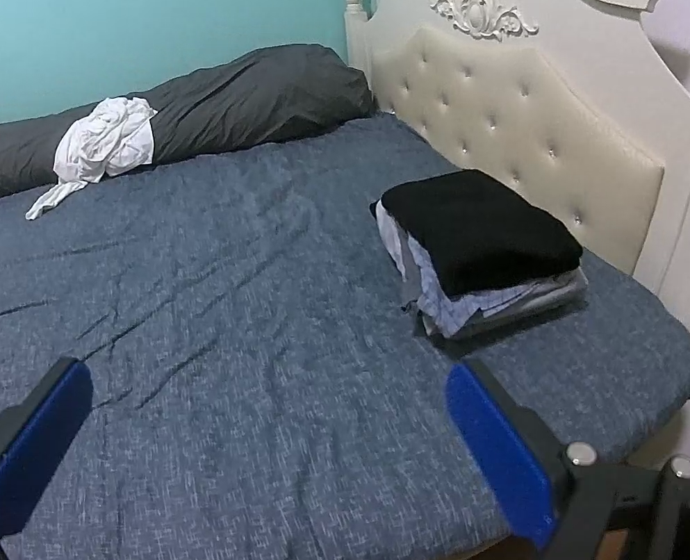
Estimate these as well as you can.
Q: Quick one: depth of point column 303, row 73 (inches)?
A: 47.7 inches.
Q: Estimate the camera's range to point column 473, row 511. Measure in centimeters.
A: 39.8 centimeters.
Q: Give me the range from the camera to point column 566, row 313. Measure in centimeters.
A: 60.4 centimeters.
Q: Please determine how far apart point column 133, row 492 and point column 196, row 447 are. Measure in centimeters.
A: 9.7 centimeters.
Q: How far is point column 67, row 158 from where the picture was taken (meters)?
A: 1.010 meters.
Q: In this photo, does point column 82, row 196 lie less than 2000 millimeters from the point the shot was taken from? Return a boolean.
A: True
